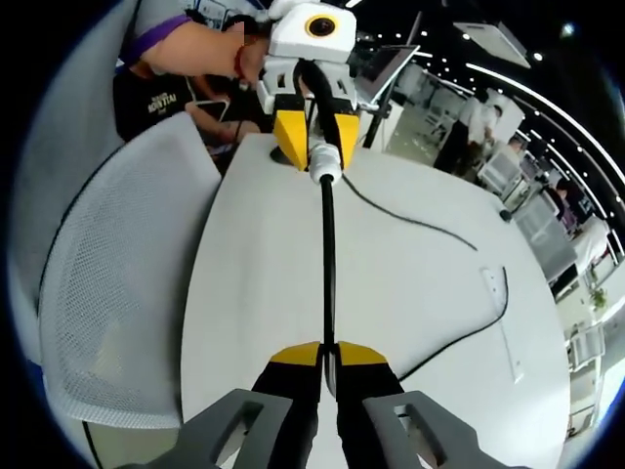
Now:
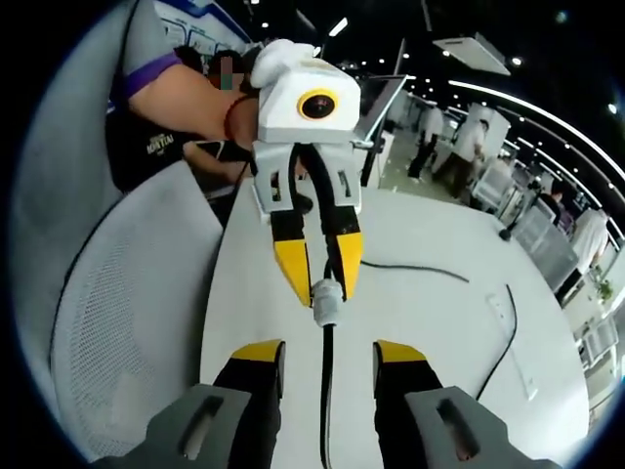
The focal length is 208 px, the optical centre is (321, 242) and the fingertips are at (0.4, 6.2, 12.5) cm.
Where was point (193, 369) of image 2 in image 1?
[179, 312]
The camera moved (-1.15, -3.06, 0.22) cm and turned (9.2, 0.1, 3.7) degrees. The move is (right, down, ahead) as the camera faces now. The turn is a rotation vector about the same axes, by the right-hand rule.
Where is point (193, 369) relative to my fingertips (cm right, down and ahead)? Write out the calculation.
Same point in image 1: (179, 312)
Lens distortion: too large to triangulate
Depth by eye ≈ 20.8 cm
Right of the camera ≈ -17.7 cm
Down from the camera ≈ 17.6 cm
From the fingertips = (right, down, depth) − fingertips = (-17.7, 17.6, 20.8) − (0.4, 6.2, 12.5) = (-18.1, 11.4, 8.3) cm
Between the fingers? no
